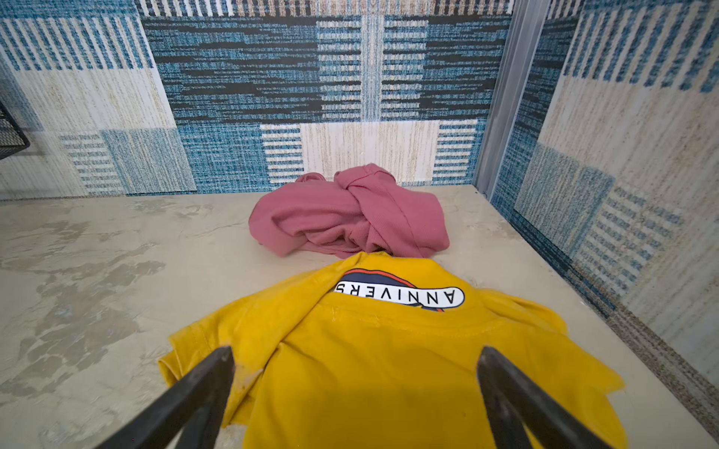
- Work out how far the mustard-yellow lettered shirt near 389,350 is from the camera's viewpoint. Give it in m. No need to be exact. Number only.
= 0.19
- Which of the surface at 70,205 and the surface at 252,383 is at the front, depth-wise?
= surface at 252,383
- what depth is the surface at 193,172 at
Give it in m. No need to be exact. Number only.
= 0.48
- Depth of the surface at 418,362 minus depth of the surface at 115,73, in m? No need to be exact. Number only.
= -0.22
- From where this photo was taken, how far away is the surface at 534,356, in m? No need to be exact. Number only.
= 0.17
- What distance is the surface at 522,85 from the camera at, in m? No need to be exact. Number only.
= 0.41
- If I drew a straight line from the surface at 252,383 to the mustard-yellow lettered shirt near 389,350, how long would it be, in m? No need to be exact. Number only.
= 0.10
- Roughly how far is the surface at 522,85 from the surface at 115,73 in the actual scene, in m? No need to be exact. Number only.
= 0.65
